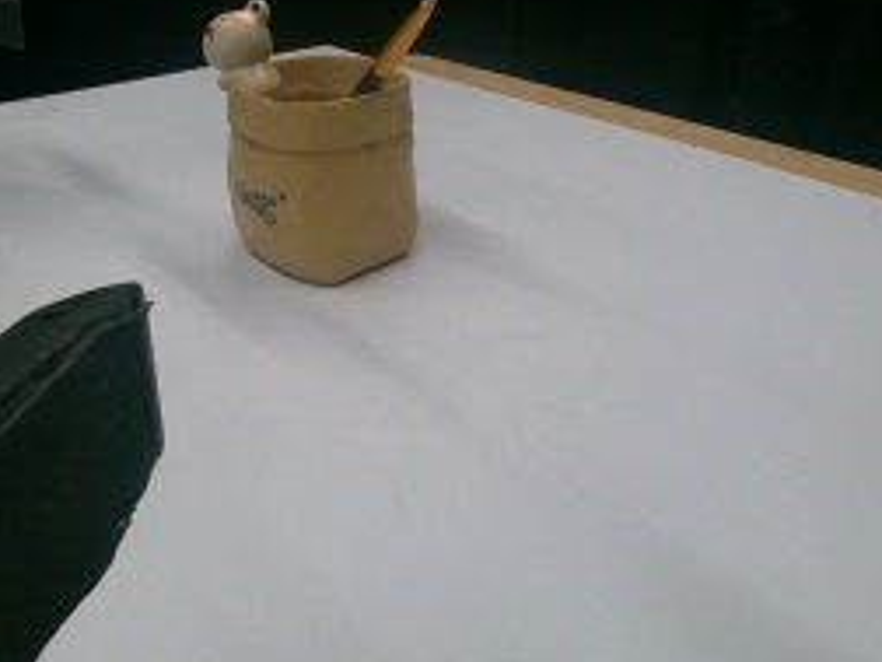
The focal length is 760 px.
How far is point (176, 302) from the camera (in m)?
0.300
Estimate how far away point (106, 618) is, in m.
0.174
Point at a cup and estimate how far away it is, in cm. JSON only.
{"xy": [320, 183], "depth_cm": 29.1}
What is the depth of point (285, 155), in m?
0.287
